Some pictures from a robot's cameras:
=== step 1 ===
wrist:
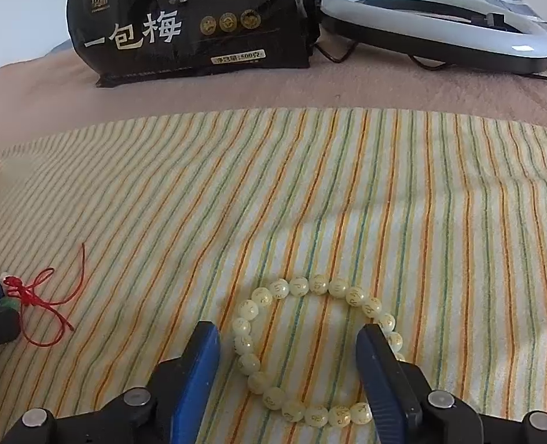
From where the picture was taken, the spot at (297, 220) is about 0.15 meters away.
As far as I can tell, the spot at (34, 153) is 0.26 meters from the camera.
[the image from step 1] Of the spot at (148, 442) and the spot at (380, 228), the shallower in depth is the spot at (148, 442).
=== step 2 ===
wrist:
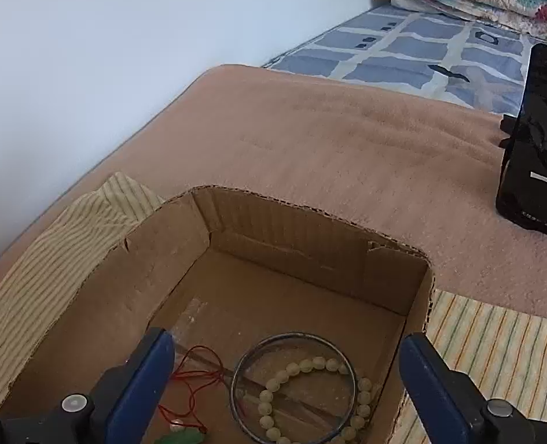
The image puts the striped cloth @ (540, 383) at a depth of 0.15 meters.
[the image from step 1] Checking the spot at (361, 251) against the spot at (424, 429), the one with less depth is the spot at (424, 429).
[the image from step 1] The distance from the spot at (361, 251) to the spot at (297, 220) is 0.03 meters.
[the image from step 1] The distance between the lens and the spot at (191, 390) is 0.08 meters.
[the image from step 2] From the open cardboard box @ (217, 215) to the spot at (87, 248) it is 0.14 meters.
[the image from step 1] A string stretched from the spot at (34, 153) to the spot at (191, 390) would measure 0.28 meters.
